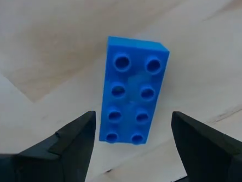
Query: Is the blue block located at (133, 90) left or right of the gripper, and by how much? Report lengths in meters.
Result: left by 0.003 m
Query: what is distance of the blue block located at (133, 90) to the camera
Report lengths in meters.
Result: 0.098 m
